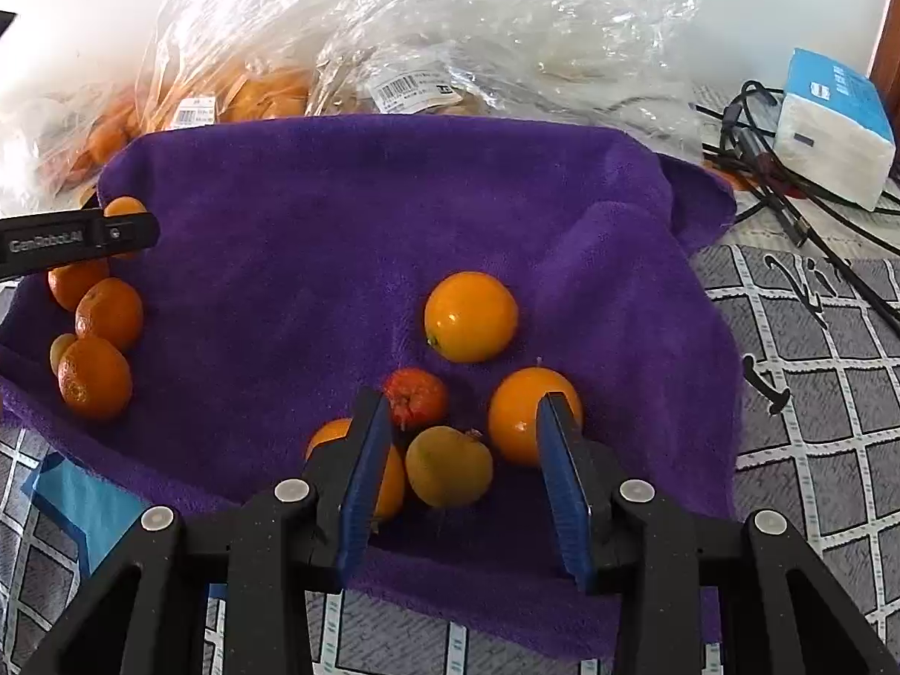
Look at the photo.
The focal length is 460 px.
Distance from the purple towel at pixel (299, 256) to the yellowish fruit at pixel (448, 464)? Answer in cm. It's about 13.3 centimetres.
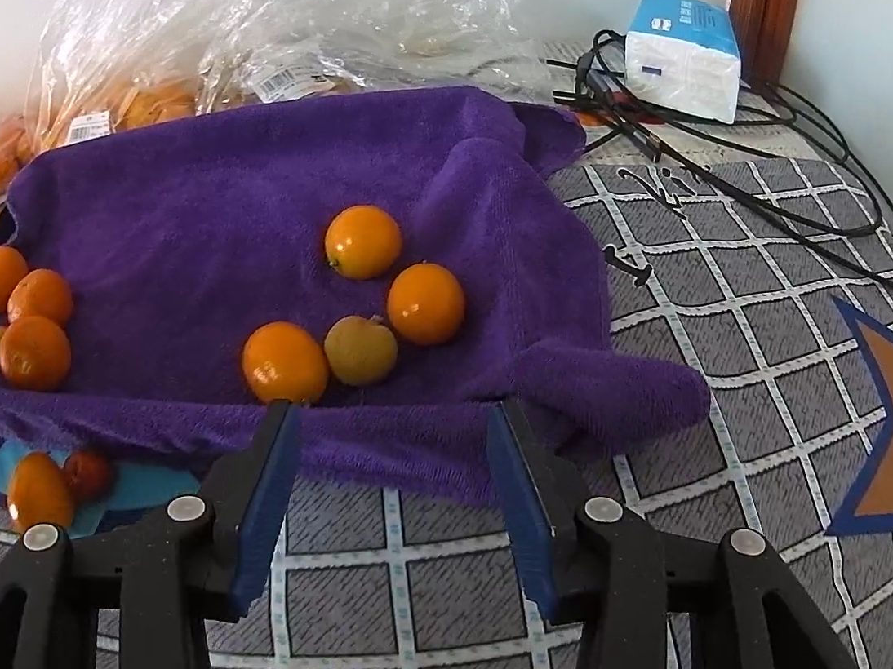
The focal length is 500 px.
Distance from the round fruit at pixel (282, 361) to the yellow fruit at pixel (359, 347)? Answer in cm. It's about 2.9 centimetres.
